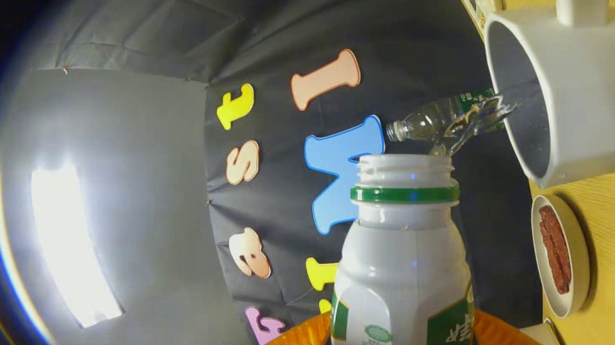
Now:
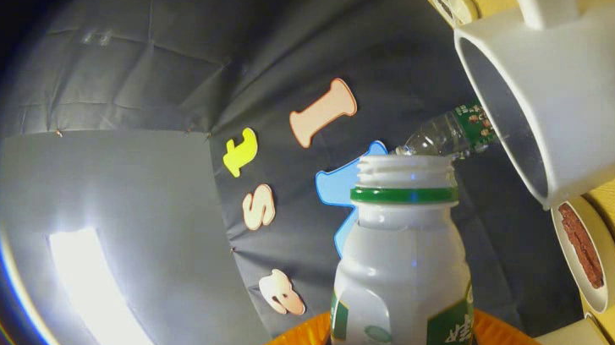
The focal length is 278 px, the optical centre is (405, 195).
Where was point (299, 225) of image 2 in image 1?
[280, 186]
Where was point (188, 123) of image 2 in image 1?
[189, 72]
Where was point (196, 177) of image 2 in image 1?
[186, 126]
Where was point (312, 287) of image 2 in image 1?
[282, 250]
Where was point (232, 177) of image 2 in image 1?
[222, 130]
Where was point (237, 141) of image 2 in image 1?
[234, 95]
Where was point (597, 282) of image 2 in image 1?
[563, 287]
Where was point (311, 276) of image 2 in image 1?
[283, 239]
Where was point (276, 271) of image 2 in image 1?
[248, 230]
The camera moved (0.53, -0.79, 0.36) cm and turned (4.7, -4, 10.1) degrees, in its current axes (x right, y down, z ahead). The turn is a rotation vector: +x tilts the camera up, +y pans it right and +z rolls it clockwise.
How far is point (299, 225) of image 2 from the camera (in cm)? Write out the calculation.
In image 1: (280, 186)
Lens distortion: too large to triangulate
Depth by eye ≈ 97.7 cm
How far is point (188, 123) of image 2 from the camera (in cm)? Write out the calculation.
In image 1: (189, 72)
Lens distortion: too large to triangulate
Depth by eye ≈ 94.4 cm
